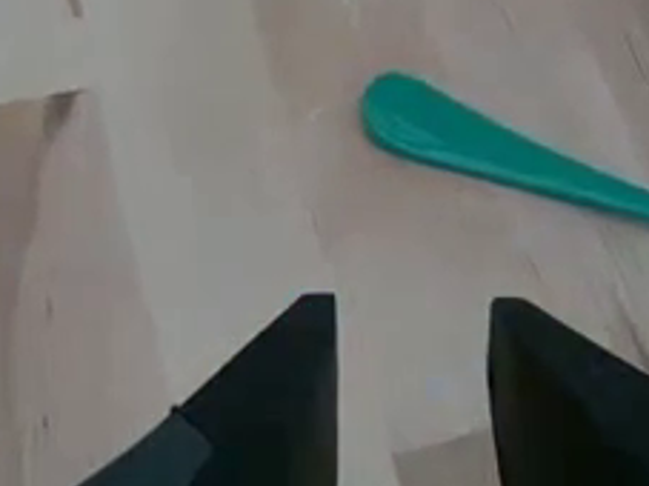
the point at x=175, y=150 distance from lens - 224 mm
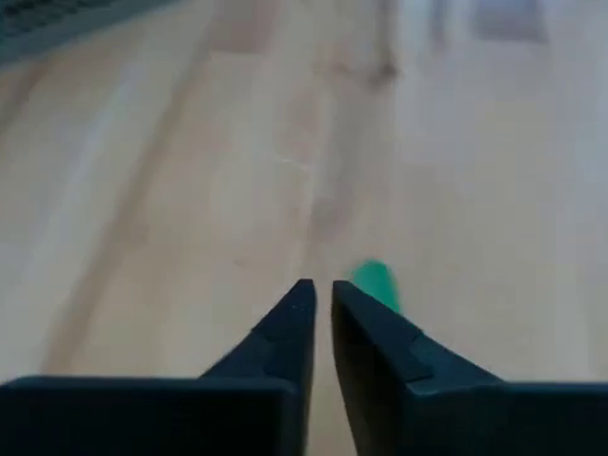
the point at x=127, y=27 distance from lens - 308 mm
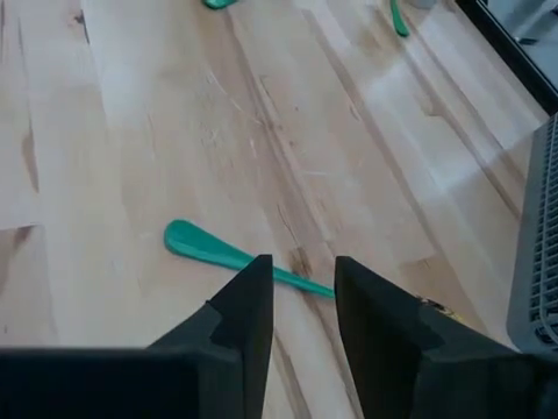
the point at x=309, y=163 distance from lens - 300 mm
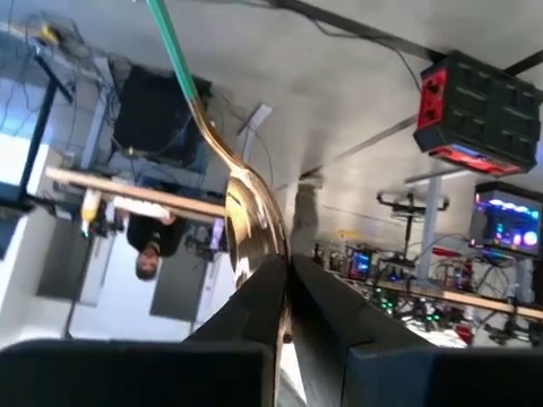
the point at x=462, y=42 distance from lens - 1413 mm
